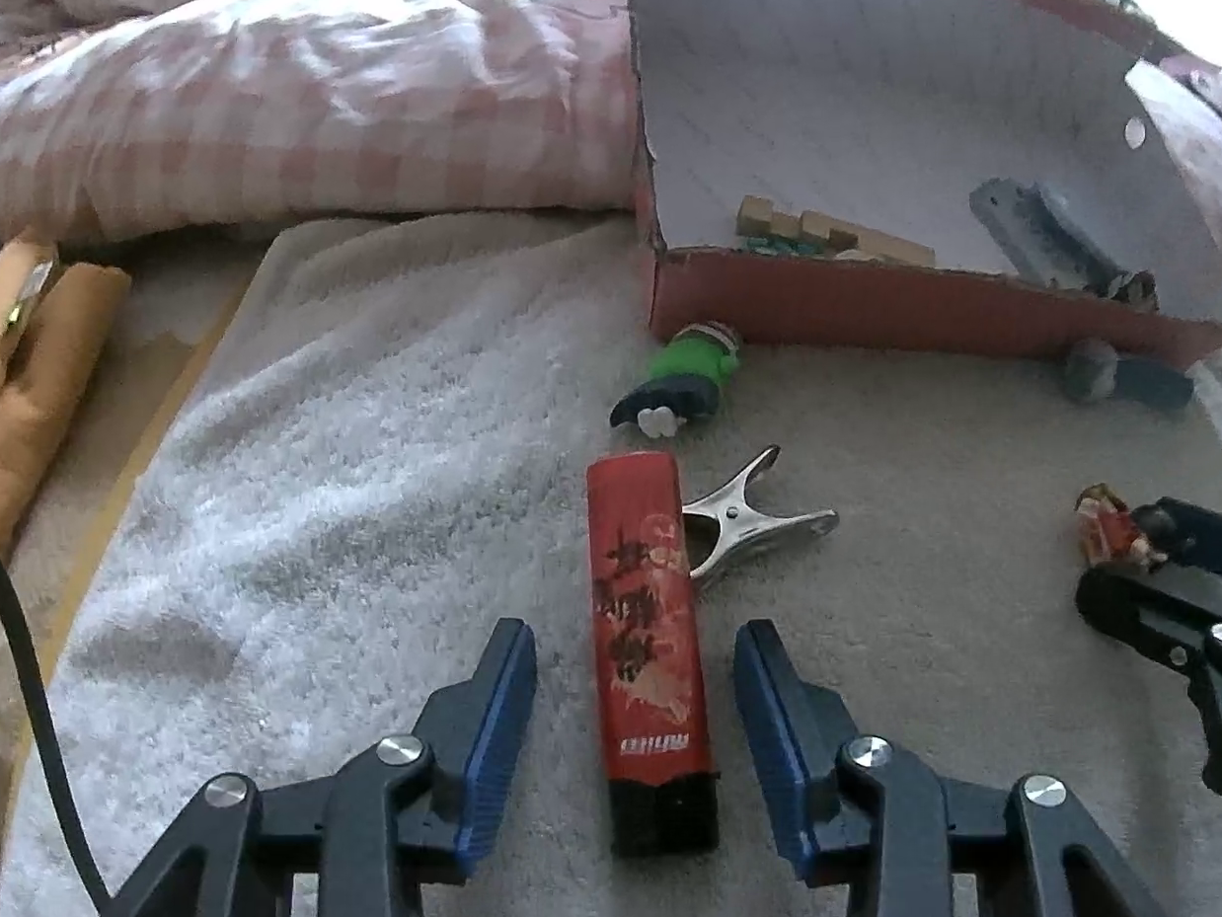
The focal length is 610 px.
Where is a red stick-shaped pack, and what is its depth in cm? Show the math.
Pixel: (644, 594)
Opposite edges: (594, 659), (697, 648)
Span in pixels = sqrt((697 - 594)^2 + (659 - 648)^2) = 104 px
Real span: about 1.9 cm
Distance = focal length * real span / span in pixels = 610 * 1.9 / 104 = 11.1 cm
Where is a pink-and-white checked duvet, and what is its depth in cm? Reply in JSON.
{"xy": [446, 60], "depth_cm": 21.1}
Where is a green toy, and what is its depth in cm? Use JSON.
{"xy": [687, 376], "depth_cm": 15.6}
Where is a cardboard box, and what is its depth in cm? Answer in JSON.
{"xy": [829, 64], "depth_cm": 23.6}
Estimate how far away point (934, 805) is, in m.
0.06
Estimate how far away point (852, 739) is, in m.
0.08
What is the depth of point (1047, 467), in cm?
16.2
